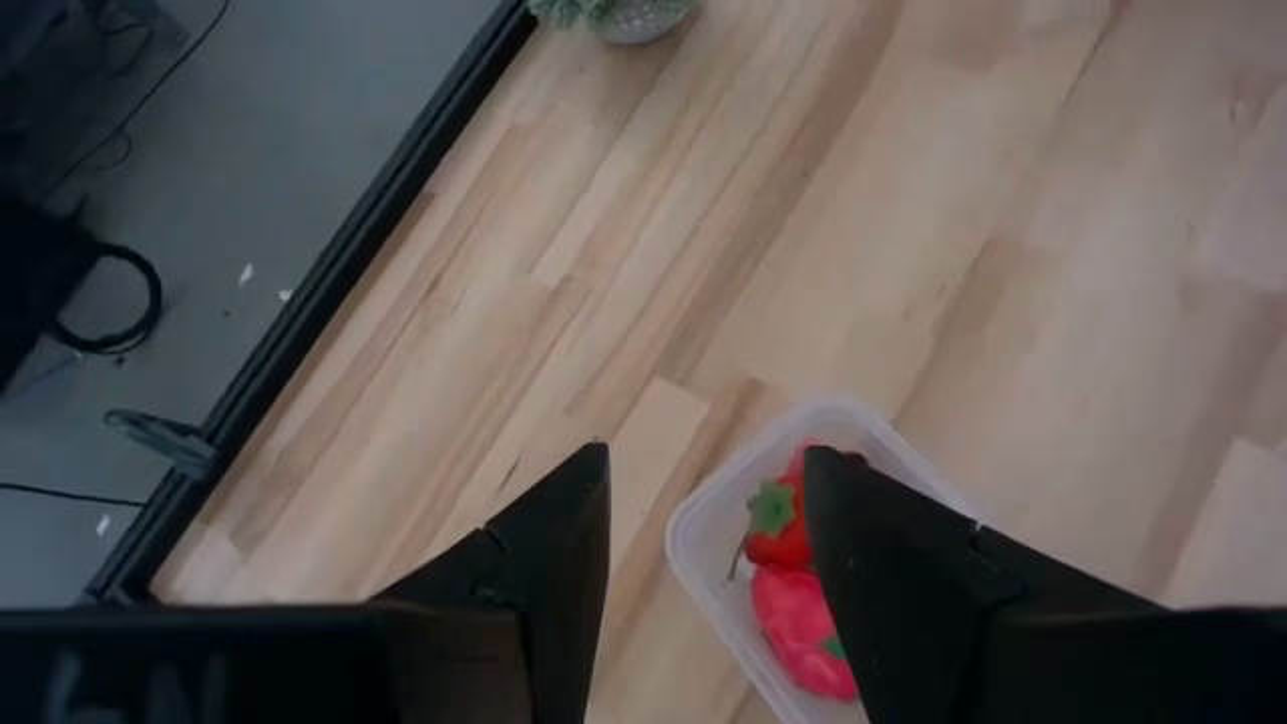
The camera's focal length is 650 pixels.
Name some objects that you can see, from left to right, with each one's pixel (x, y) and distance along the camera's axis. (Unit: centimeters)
clear plastic container: [704, 533]; 35.4 cm
pink toy strawberry: [791, 610]; 29.4 cm

